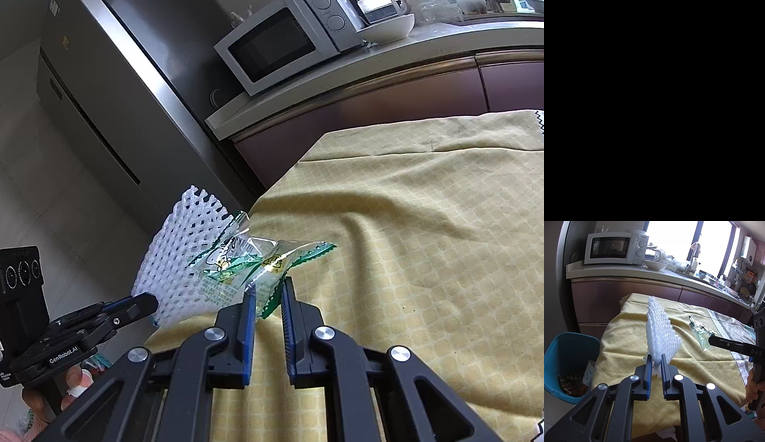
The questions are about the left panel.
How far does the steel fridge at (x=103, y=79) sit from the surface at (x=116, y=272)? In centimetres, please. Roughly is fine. 112 cm
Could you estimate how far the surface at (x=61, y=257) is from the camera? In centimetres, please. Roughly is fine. 103 cm
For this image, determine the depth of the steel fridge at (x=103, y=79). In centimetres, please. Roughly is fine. 61 cm
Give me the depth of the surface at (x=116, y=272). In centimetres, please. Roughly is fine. 129 cm
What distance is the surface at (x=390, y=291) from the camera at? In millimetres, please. 154 mm
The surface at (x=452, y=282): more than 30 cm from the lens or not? no
